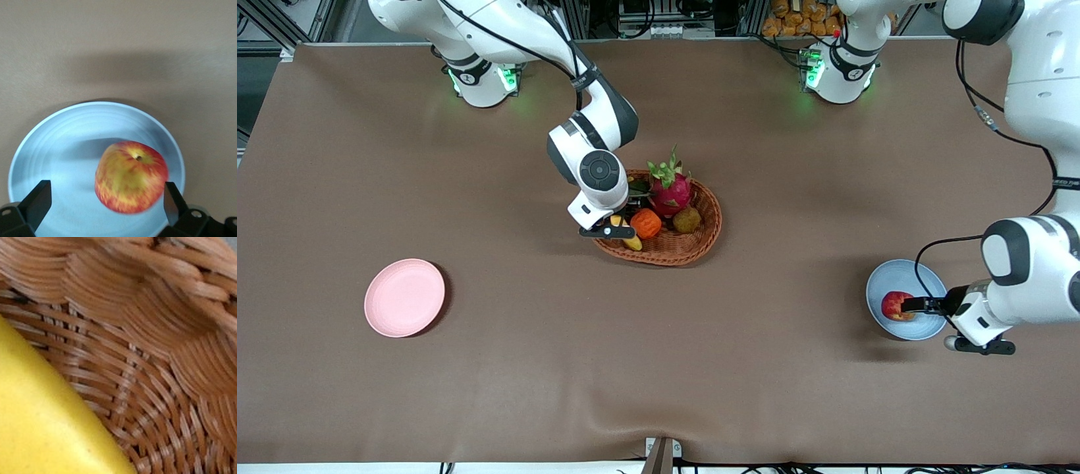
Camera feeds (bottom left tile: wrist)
Input: distance from the surface at <204, 375> to the banana located at <40, 455> (cm)? Format: JSON
Output: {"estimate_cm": 6.0}
Input: distance from the surface at <213, 240> to the surface at <99, 359> (cm)? Format: JSON
Output: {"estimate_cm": 7.5}
Input: distance from the surface at <96, 347> to the surface at <156, 264> (cm)? Format: JSON
Output: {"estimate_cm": 6.8}
Input: distance from the surface at <6, 293> to the surface at <17, 459> (cm)? Format: JSON
Output: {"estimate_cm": 5.7}
